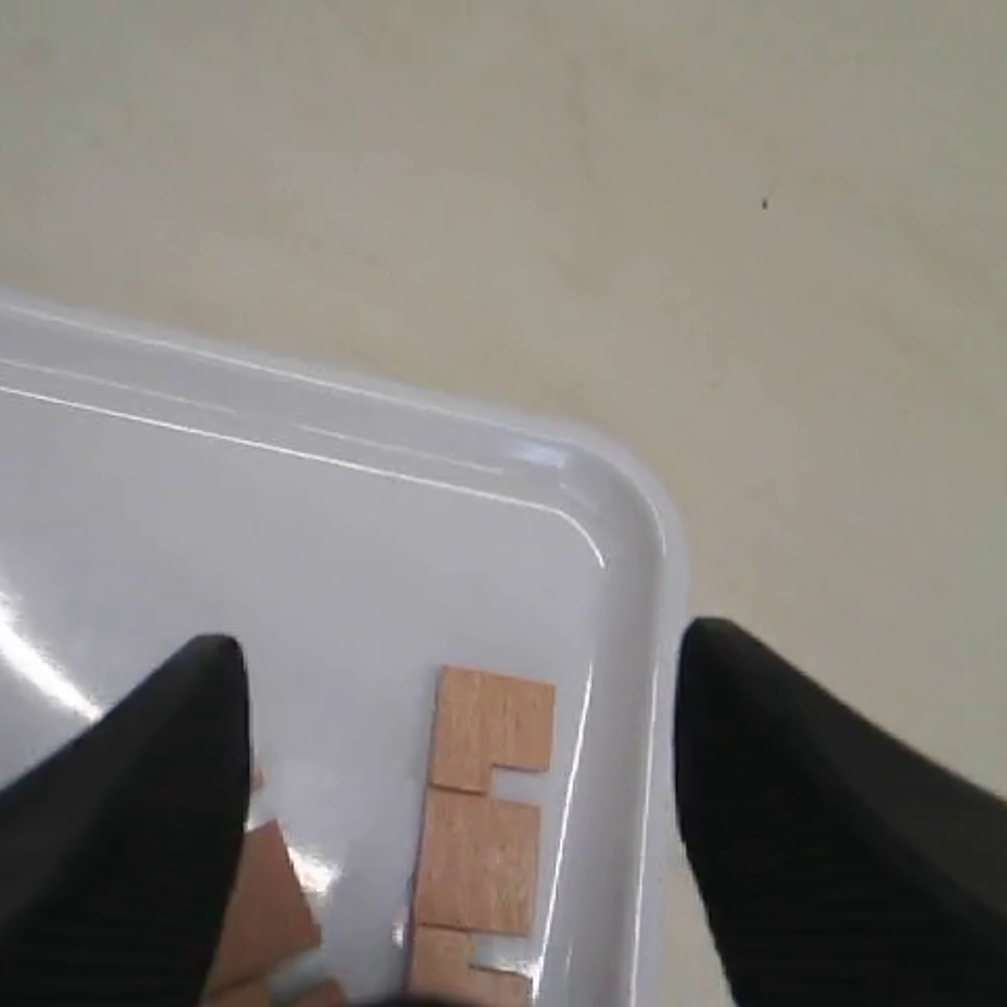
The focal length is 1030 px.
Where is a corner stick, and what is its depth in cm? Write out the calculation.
Location: (479, 829)
Opposite edges: (418, 857), (538, 873)
Size in the image = sqrt((538 - 418)^2 + (873 - 857)^2) = 121 px
Physical size: about 2.6 cm
Distance from the camera = focal length * physical size / size in the image = 1030 * 2.6 / 121 = 22.1 cm
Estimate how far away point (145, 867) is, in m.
0.078
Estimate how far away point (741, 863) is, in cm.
9.4
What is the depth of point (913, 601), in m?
0.258
